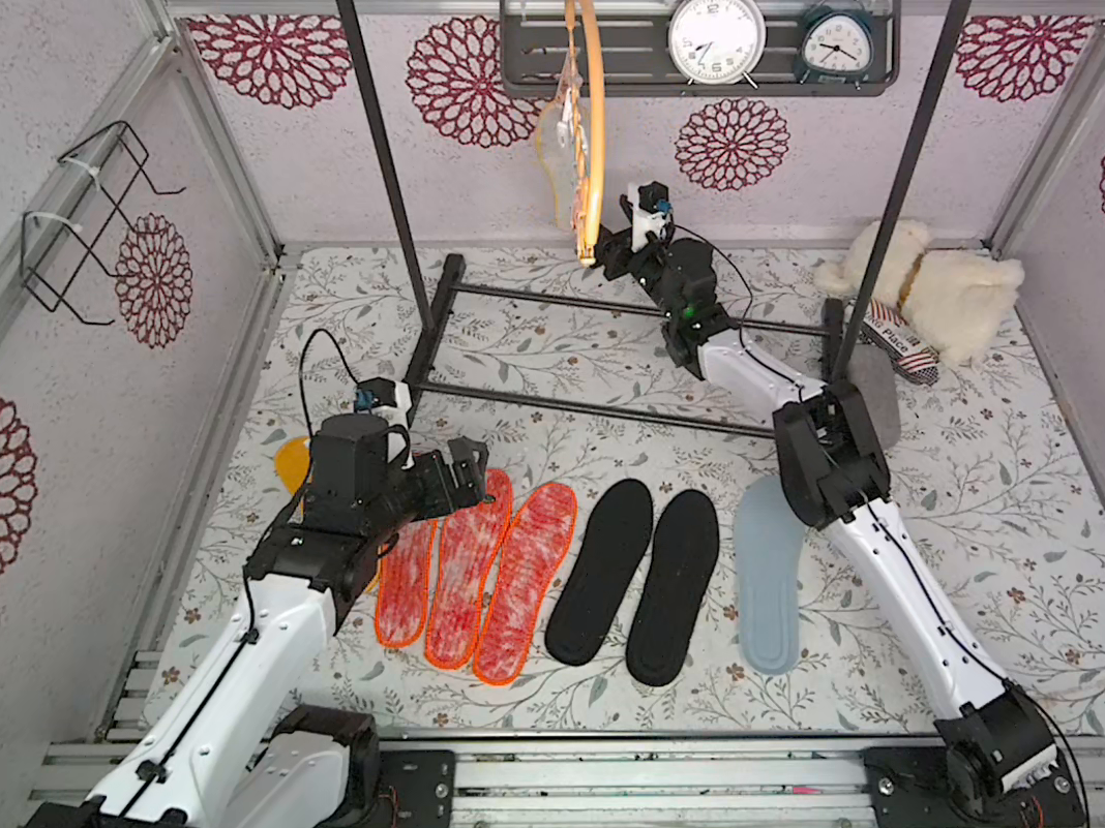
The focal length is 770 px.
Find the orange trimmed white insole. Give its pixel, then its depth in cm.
(532, 548), 91.4 cm
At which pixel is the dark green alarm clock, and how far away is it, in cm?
(838, 39), 91.7 cm
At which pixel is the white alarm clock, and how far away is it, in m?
(716, 35), 0.888 m
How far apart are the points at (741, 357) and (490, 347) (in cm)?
39.5
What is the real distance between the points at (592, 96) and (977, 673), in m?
0.61
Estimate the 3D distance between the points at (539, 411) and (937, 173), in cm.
71.3
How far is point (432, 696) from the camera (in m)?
0.81
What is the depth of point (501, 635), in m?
0.85
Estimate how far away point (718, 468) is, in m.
0.99
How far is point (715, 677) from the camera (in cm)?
82.9
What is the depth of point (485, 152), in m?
1.15
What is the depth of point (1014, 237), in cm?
123.7
